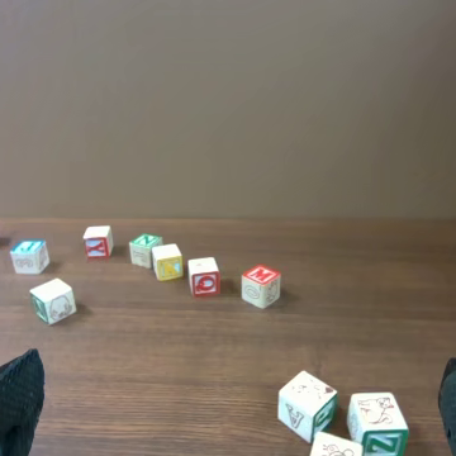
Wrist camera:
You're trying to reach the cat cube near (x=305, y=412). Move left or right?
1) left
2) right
2

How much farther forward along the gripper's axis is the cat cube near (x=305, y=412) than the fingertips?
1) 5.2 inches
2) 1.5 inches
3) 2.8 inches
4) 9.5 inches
1

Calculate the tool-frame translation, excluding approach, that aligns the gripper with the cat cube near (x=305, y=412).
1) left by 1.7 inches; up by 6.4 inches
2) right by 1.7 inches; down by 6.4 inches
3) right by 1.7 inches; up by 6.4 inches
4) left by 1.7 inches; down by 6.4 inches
2

